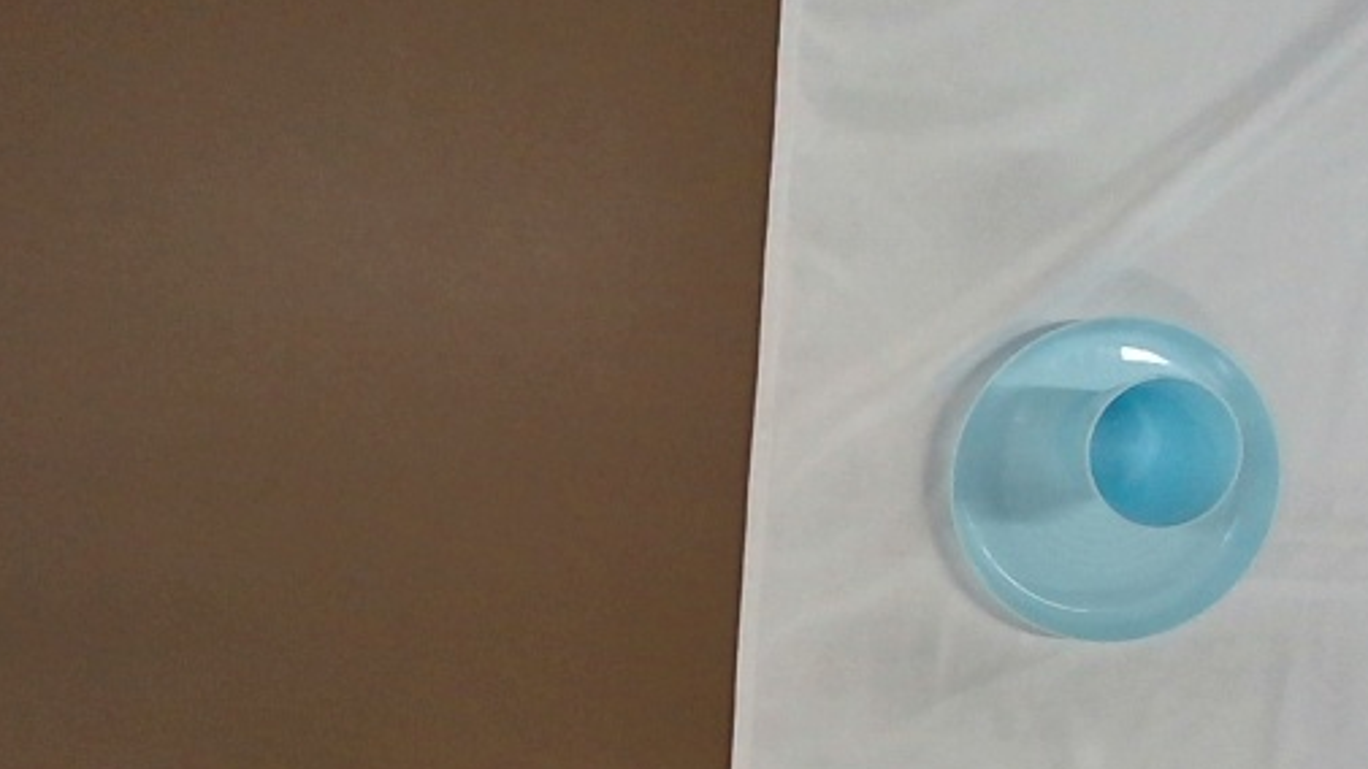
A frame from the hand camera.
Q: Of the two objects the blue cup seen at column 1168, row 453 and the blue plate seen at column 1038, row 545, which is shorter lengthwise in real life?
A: The blue cup
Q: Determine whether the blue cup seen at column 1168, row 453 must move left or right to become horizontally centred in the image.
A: Left
